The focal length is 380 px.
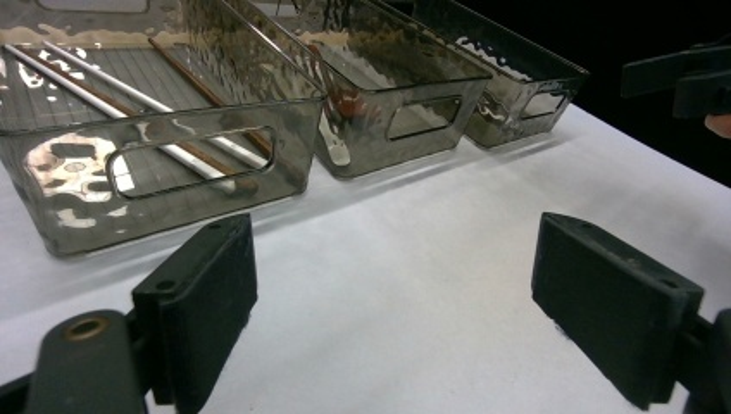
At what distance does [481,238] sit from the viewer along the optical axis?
0.28 metres

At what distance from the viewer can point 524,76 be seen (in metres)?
0.47

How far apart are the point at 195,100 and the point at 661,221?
45.6cm

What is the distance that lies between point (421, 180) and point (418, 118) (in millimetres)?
106

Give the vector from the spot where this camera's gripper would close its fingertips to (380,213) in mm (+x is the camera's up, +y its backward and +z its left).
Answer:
(3, -162, -1)

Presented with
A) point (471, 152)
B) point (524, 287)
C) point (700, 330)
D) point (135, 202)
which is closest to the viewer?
point (700, 330)

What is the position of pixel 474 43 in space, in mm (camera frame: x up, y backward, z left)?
(228, -519, -152)

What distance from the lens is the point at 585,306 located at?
0.265 feet

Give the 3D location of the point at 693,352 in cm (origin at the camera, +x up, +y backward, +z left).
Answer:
(-2.4, -6.2, -5.5)

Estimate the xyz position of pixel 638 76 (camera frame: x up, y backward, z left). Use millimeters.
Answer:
(100, -282, -208)

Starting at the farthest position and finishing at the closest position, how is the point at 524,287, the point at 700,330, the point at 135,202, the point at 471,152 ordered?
the point at 471,152 > the point at 524,287 > the point at 135,202 > the point at 700,330

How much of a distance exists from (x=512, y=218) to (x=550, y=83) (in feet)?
0.52

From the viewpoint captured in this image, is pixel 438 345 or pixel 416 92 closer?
pixel 438 345

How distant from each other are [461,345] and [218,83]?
0.30 meters

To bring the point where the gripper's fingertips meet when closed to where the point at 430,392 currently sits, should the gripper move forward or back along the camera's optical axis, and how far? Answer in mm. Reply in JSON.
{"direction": "forward", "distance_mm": 72}

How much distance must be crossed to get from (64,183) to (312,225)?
13.2 centimetres

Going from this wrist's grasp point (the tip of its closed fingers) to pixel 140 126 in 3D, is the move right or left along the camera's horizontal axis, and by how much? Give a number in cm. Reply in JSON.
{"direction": "left", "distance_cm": 11.0}

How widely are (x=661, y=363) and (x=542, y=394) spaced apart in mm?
158

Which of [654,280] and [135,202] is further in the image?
[135,202]

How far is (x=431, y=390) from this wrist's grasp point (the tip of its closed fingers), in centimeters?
11.3

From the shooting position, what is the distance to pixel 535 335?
0.23 metres

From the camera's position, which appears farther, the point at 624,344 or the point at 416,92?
the point at 416,92

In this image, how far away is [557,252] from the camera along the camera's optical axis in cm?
8.8

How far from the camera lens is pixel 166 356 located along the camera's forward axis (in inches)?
2.44

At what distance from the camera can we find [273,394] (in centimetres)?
16.6

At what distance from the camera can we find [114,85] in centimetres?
30.3

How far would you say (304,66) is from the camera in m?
0.27
